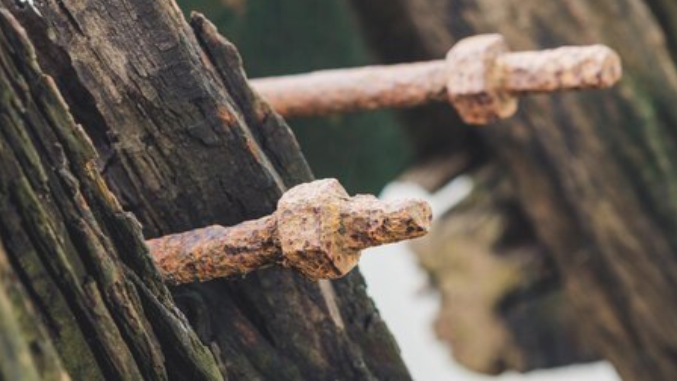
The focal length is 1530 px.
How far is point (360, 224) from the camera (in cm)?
58.5
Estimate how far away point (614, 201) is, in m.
0.967
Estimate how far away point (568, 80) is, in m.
0.698
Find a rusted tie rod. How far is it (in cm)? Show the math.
Position in the image: (448, 80)
Opposite edges: (254, 89), (620, 65)
Size in the image = sqrt((620 - 254)^2 + (89 - 65)^2) = 367 px
Actual size: about 17.7 cm
Distance from the camera = focal length * actual size / size in the image = 1530 * 17.7 / 367 = 73.8 cm
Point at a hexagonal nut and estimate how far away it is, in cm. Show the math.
Position in the image: (315, 230)
Opposite edges: (306, 185), (325, 277)
Size in the image = sqrt((325 - 306)^2 + (277 - 185)^2) = 94 px
Actual size: about 3.6 cm
Distance from the camera = focal length * actual size / size in the image = 1530 * 3.6 / 94 = 58.6 cm
